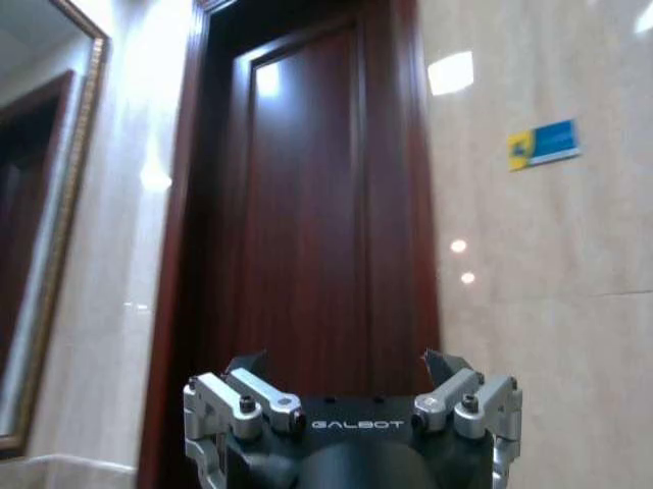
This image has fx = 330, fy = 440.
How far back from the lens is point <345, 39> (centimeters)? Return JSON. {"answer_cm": 106.2}
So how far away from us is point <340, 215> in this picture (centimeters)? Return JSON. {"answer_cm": 92.7}
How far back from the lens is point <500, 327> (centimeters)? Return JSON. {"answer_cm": 61.8}
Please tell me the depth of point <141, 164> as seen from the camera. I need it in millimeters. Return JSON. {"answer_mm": 1180}
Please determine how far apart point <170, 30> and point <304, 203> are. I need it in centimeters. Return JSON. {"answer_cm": 82.2}
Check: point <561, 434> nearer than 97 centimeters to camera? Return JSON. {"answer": true}
